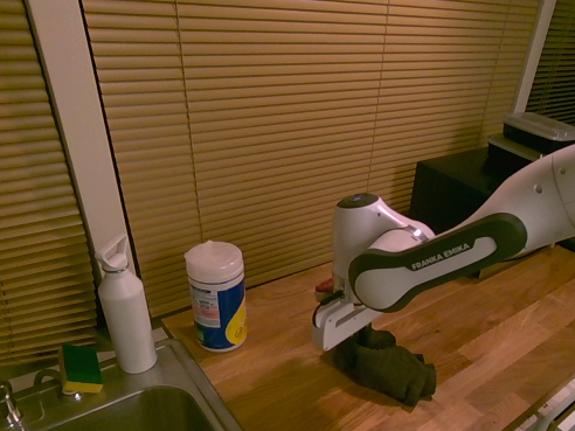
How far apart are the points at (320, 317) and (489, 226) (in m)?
0.333
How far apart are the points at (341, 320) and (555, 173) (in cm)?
41.5
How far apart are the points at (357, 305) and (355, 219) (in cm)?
17.0
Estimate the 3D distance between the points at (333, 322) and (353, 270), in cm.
15.0
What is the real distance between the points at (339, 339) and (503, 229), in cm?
36.9
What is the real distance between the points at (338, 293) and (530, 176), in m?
0.362
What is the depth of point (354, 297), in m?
0.800
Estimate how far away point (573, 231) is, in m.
0.581
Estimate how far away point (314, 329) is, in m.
0.811
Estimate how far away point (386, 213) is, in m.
0.731
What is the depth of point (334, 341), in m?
0.823
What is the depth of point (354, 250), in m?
0.751
